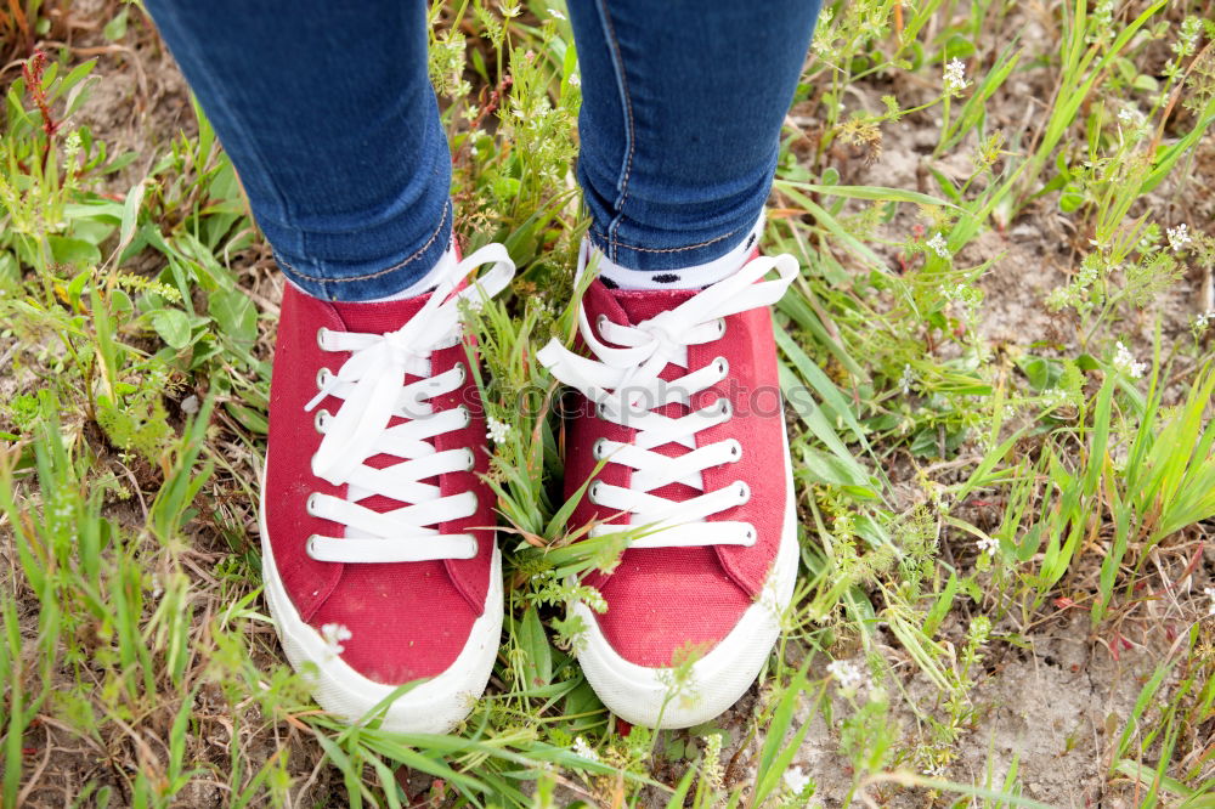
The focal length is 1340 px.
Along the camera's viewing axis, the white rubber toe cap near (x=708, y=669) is 54 centimetres out.
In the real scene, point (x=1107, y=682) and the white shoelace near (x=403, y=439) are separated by 33 centimetres, point to point.
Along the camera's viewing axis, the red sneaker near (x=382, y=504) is 55 centimetres out.
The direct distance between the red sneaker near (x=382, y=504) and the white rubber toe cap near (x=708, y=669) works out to 15 centimetres.
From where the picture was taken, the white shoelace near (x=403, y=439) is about 56 centimetres away.
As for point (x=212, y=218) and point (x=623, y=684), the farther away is point (x=212, y=218).
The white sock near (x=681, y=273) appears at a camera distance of 55 centimetres.
